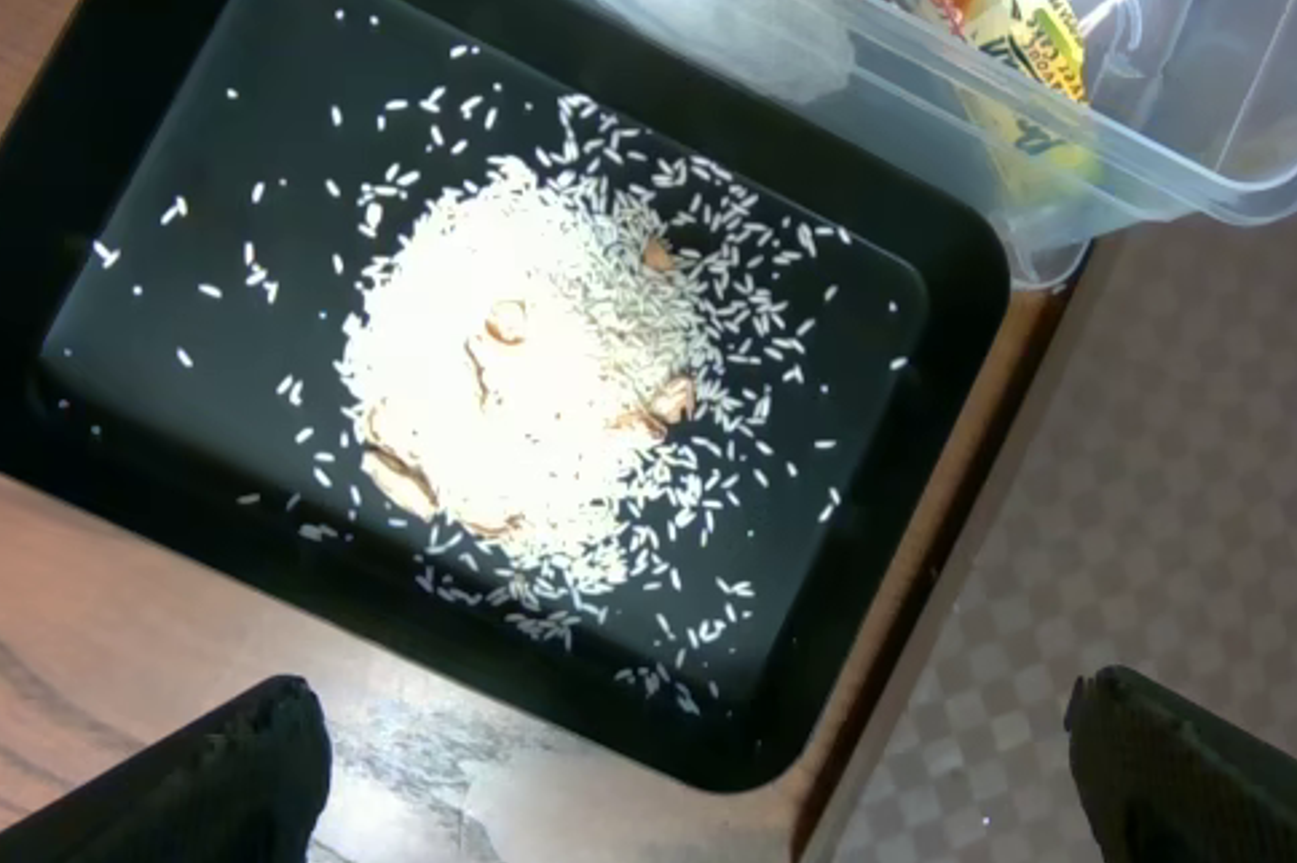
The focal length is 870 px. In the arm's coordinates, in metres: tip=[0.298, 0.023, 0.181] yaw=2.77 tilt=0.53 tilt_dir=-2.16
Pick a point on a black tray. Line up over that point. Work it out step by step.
Black tray: at (38, 379)
Spot straight below the gripper: (614, 547)
Error right in the image ~ -0.178 m
Error up in the image ~ 0.051 m
Image right, in the arm's axes = (cos(yaw), sin(yaw)) = (cos(2.77), sin(2.77)) = (-0.932, 0.363)
Image up, in the arm's axes = (-sin(yaw), cos(yaw)) = (-0.363, -0.932)
Move = error right * image right + error up * image up = -0.178 * (-0.932, 0.363) + 0.051 * (-0.363, -0.932) = (0.147, -0.112) m
Target = tip + move = (0.298, 0.023) + (0.147, -0.112) = (0.445, -0.089) m
Length of the move = sqrt(0.147**2 + (-0.112)**2) = 0.185 m
Lined up to begin with (within 0.02 m)? 0.185 >= 0.02, so no
